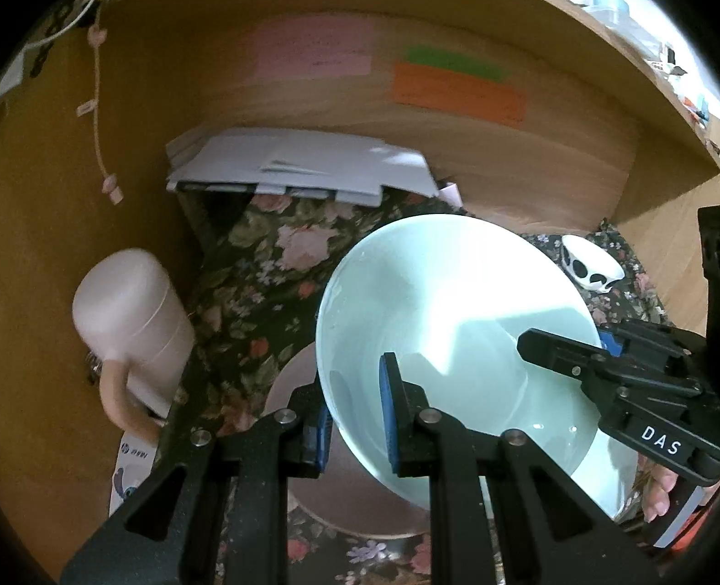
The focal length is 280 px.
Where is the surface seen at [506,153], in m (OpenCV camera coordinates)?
(0.227, -0.216, 0.353)

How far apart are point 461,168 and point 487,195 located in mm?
70

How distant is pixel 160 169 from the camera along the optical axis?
21.1 centimetres

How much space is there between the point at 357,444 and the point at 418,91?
1.269 ft

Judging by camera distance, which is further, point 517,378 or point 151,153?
point 151,153

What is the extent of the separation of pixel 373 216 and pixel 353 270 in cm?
16.8

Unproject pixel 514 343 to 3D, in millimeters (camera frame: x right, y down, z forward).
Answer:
(90, 30, 144)

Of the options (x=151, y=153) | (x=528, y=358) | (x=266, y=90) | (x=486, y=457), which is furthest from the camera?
(x=266, y=90)

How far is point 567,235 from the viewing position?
0.418 metres

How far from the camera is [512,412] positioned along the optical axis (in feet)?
0.401

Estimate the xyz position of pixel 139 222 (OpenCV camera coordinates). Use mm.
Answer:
(-199, -62, 189)

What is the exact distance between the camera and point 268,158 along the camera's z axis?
0.230 m

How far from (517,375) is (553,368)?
0.024m

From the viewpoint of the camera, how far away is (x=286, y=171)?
8.73 inches

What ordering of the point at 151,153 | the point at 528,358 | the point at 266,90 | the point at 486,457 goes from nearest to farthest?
1. the point at 486,457
2. the point at 528,358
3. the point at 151,153
4. the point at 266,90

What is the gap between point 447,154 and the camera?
1.178 ft

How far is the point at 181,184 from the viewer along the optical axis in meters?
0.213

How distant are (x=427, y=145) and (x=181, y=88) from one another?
0.336m

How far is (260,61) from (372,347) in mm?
365

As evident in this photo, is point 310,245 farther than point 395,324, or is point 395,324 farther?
point 310,245

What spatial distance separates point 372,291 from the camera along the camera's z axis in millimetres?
139

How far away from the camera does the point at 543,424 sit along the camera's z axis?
11.2 centimetres

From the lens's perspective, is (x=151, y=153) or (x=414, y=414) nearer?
(x=414, y=414)
